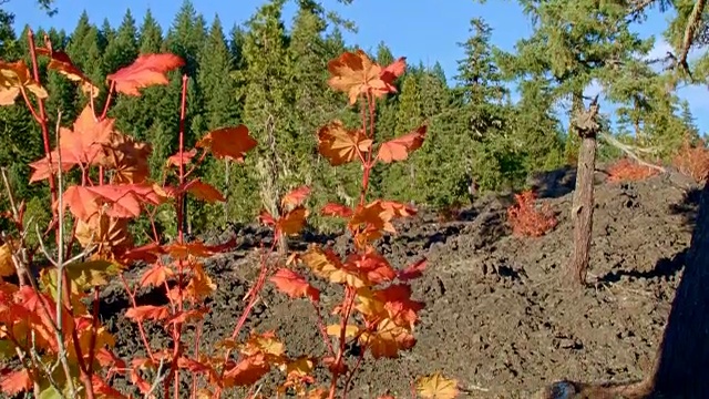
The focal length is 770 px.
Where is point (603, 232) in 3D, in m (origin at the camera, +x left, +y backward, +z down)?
(-3.29, -10.22, 0.43)

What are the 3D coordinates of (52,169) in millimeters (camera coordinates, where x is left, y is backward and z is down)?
(517, -1324, -52)

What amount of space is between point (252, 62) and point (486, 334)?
21.6 feet

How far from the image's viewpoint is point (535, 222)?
36.4ft

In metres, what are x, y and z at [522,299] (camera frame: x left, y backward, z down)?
(-1.69, -7.79, 1.01)

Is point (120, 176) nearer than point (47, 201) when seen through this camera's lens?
Yes

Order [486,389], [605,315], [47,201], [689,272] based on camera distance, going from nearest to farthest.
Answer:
[689,272], [486,389], [605,315], [47,201]

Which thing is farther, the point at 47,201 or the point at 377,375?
the point at 47,201

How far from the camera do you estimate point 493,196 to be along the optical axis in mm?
18484

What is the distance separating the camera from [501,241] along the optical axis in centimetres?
1120

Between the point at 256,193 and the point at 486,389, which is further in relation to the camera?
the point at 256,193

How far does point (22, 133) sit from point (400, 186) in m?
11.4

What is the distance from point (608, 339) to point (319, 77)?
17.0 metres

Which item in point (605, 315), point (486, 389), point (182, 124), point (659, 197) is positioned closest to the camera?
point (182, 124)

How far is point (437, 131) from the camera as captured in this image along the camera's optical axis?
2042 cm

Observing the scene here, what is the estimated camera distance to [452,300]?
8.09 meters

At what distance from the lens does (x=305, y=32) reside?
15.9m

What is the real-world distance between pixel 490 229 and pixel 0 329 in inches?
439

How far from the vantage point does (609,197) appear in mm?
12078

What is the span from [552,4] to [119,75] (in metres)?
6.40

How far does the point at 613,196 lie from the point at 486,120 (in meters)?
6.59

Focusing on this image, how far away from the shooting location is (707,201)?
3.62m

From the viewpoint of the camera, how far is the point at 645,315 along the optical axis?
7.28 meters
